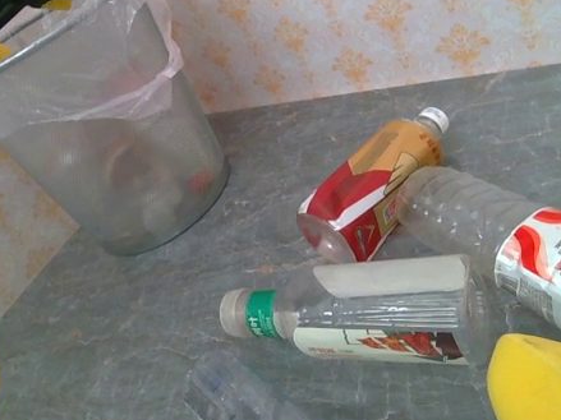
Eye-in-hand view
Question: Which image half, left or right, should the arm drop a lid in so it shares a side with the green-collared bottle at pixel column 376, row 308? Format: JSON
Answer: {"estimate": "right"}

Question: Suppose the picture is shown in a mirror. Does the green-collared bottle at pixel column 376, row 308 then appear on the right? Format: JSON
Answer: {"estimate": "no"}

